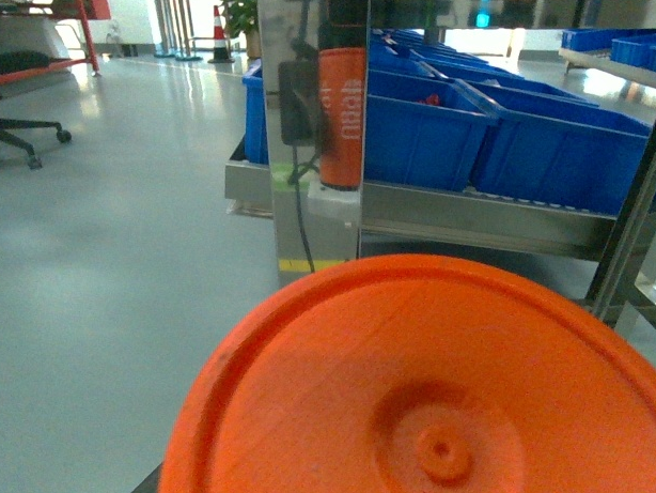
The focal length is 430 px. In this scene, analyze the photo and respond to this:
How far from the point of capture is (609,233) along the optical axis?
2.896 feet

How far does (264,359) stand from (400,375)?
0.032 m

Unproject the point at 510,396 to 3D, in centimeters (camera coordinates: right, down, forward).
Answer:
(4.1, 3.4, 9.5)

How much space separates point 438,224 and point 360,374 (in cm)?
79.3

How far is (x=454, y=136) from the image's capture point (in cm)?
81.7

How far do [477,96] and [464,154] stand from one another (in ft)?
0.544

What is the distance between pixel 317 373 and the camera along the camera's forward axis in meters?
0.099

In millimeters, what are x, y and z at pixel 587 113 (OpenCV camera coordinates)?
(684, -351, 1116)

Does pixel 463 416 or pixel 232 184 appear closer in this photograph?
pixel 463 416

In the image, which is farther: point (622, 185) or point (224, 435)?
point (622, 185)

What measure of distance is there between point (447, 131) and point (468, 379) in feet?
2.556

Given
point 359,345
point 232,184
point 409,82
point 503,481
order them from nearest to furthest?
1. point 503,481
2. point 359,345
3. point 232,184
4. point 409,82

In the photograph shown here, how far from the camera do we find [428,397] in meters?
0.096

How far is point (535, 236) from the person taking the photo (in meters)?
0.882

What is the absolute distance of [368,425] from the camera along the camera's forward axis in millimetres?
89

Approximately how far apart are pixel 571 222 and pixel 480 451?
91.3 cm

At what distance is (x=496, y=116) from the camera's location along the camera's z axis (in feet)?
2.630

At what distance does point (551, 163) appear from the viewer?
0.852 metres

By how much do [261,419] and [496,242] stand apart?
881mm

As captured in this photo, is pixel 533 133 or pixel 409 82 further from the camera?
pixel 409 82

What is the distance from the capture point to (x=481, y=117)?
2.589 ft

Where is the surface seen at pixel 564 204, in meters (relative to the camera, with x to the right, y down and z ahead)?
(0.506, -0.090, 0.906)

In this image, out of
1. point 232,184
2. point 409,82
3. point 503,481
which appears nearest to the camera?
point 503,481
